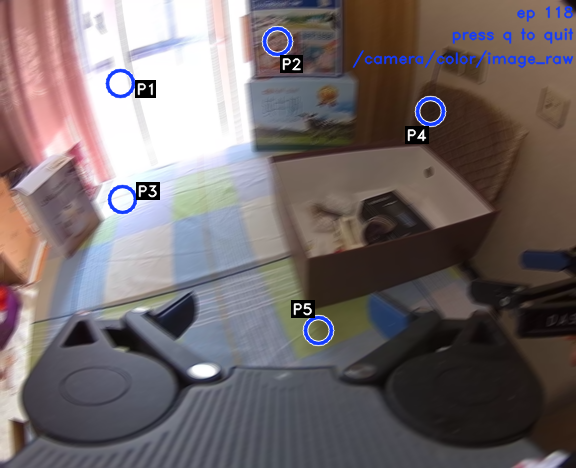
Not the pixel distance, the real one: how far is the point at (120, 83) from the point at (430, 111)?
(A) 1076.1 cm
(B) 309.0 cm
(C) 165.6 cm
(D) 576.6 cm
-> (C)
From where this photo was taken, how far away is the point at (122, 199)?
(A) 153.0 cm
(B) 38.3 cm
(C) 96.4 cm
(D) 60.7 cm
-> (D)
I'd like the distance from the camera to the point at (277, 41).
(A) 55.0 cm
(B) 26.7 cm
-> (A)
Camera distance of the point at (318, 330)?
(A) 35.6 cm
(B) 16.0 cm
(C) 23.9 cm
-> (A)
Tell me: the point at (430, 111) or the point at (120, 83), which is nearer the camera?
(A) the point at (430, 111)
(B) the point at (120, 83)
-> (A)
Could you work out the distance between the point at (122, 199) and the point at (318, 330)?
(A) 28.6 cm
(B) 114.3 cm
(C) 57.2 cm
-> (C)
